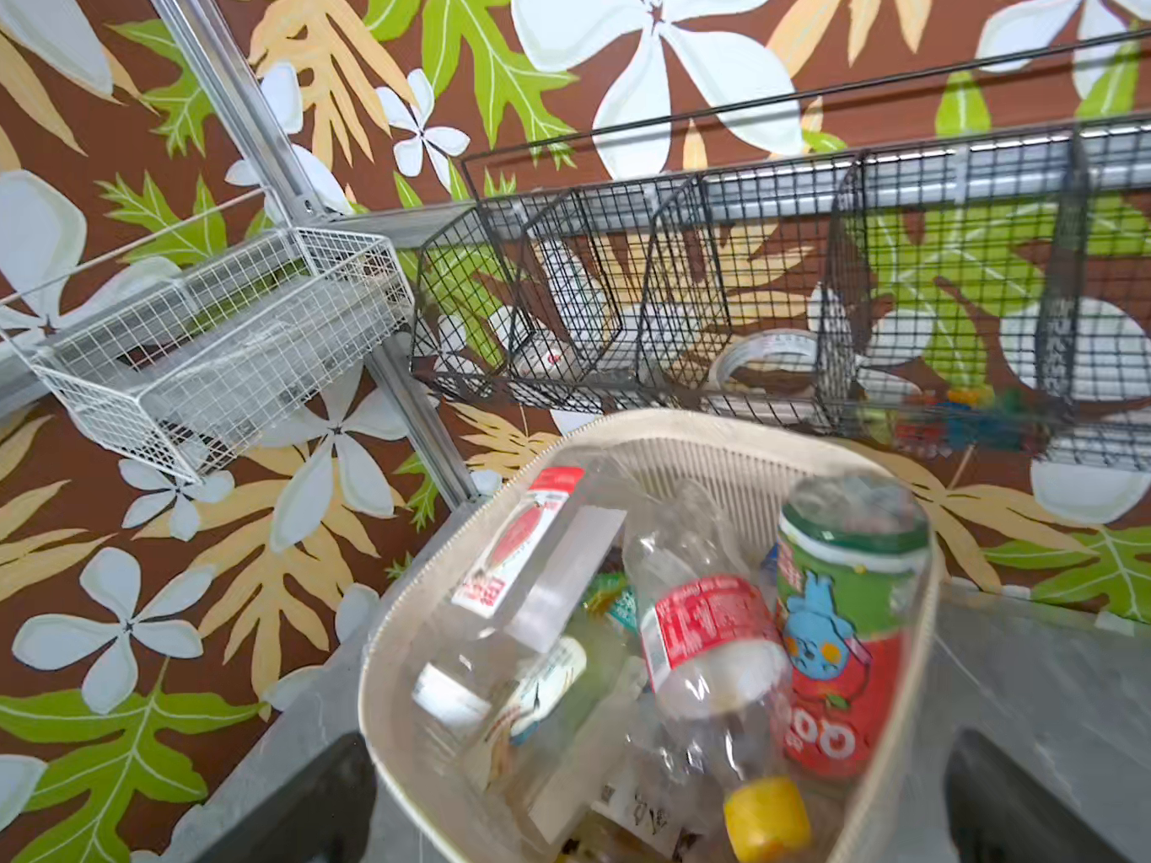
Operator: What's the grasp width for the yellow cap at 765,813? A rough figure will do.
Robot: 3 cm.
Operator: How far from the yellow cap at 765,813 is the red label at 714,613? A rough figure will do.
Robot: 7 cm.
